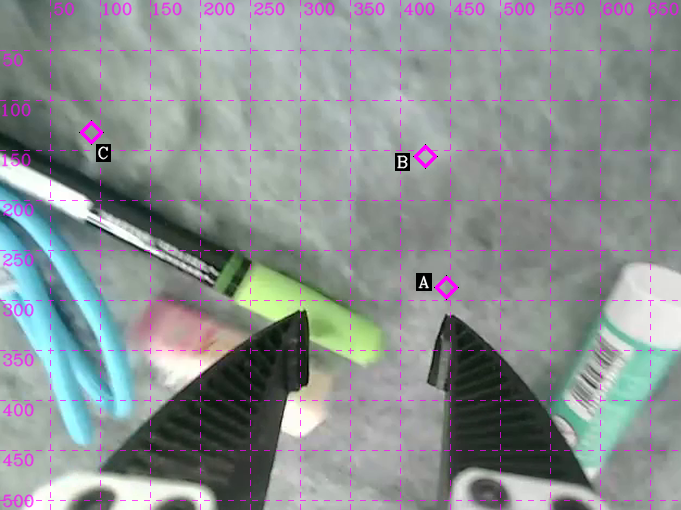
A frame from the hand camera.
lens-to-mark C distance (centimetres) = 12.3
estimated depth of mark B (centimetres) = 12.2
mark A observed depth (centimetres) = 14.0
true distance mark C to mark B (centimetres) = 8.3
